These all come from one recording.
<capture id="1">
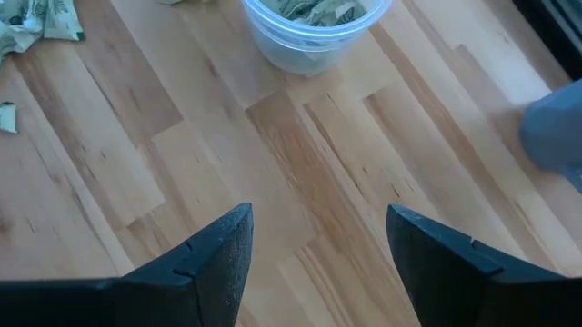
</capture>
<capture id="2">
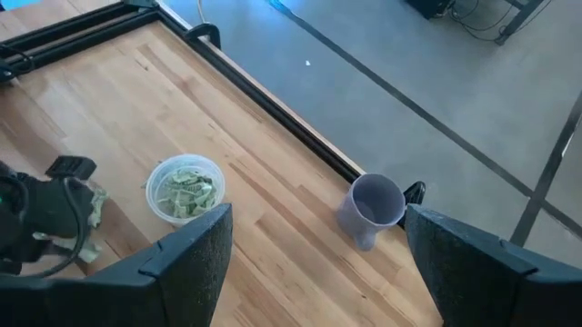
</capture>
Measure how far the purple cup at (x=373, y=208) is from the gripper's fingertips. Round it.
16 inches
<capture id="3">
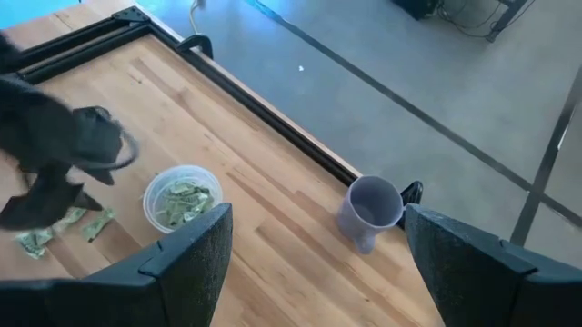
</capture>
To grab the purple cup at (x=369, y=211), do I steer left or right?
right
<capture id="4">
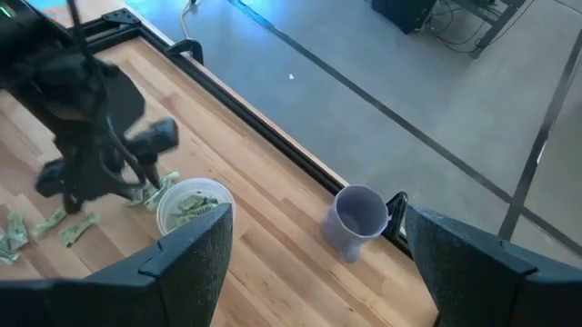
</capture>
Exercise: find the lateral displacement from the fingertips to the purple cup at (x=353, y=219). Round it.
3 inches to the right
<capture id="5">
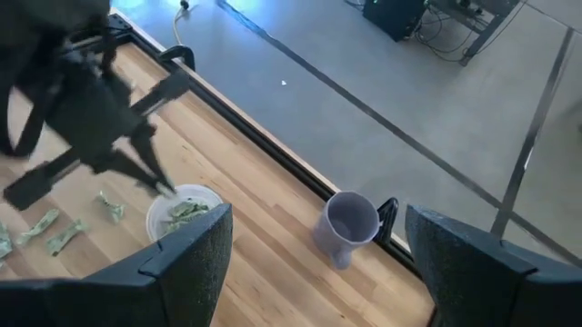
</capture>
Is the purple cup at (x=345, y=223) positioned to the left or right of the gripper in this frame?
right
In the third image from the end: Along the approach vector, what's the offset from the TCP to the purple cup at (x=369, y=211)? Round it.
14 inches
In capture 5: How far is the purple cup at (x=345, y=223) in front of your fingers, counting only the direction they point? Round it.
14 inches
